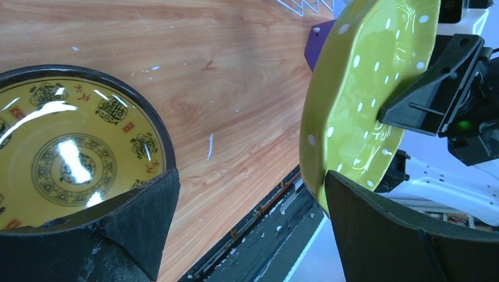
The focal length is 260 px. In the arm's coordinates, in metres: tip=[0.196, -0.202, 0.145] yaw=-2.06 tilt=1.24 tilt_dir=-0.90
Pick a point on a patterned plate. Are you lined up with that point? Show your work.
Patterned plate: at (85, 143)
Where the gripper would land, going straight down: (139, 175)
Error right in the picture ≈ -0.050 m
Error up in the picture ≈ 0.022 m
Picture right, in the arm's axes = (cos(yaw), sin(yaw)) = (cos(-2.06), sin(-2.06)) = (-0.470, -0.883)
Picture up, in the arm's axes = (-sin(yaw), cos(yaw)) = (0.883, -0.470)
Move = error right × picture right + error up × picture up = -0.050 × (-0.470, -0.883) + 0.022 × (0.883, -0.470) = (0.043, 0.034) m
New position = tip + move = (0.196, -0.202) + (0.043, 0.034) = (0.239, -0.168) m
Length of the move = √(0.043² + 0.034²) = 0.055 m
Lined up (within 0.02 m)? 0.055 ≥ 0.02, so no
